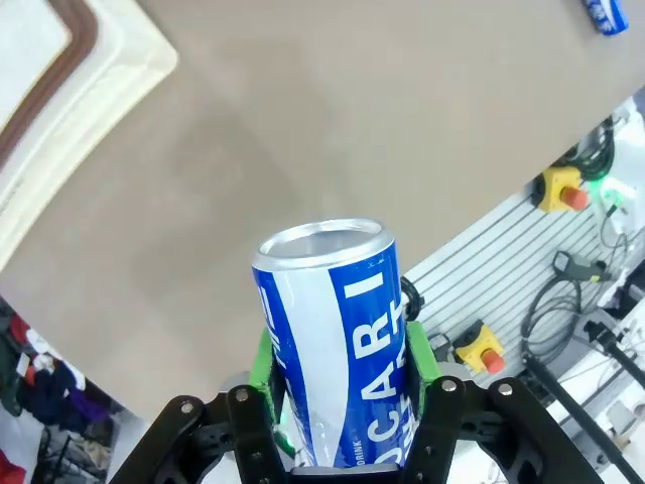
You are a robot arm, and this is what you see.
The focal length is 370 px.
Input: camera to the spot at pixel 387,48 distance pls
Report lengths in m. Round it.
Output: From where the picture was taken, the spot at pixel 387,48 is about 0.34 meters away.
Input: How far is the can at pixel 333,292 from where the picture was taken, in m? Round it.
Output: The camera is separated from the can at pixel 333,292 by 0.10 meters.
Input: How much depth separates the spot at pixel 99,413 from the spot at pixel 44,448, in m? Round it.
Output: The depth of the spot at pixel 44,448 minus the depth of the spot at pixel 99,413 comes out to 0.27 meters.
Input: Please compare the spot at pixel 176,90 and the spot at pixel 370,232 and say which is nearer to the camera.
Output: Of the spot at pixel 176,90 and the spot at pixel 370,232, nearest the camera position is the spot at pixel 370,232.
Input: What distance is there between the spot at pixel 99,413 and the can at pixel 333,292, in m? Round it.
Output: A string stretched from the spot at pixel 99,413 to the can at pixel 333,292 would measure 1.66 meters.
